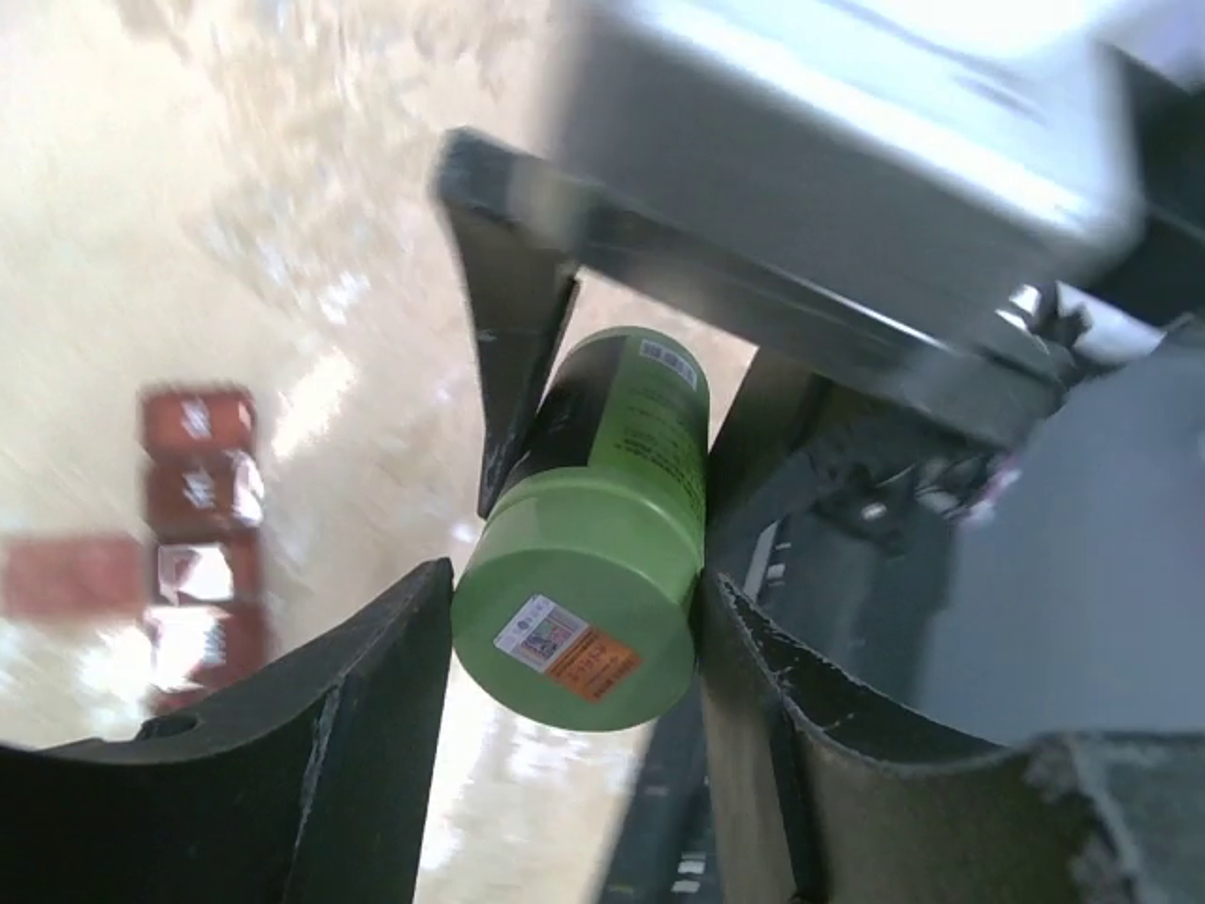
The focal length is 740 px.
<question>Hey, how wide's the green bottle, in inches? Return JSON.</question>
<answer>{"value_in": 1.8}</answer>
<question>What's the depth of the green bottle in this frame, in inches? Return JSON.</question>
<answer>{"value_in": 5.4}</answer>
